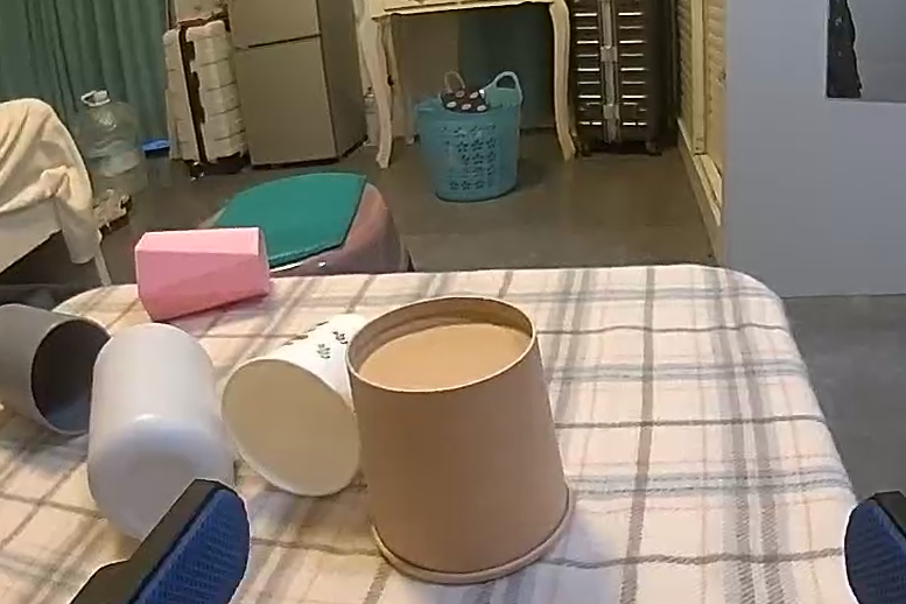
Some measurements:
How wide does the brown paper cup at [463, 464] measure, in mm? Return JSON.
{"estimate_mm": 74}
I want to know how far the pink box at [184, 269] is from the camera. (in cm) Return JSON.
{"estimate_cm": 47.8}
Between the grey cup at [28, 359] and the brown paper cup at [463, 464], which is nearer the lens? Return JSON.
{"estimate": "brown paper cup"}
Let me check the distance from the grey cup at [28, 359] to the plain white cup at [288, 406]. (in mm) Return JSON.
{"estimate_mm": 184}
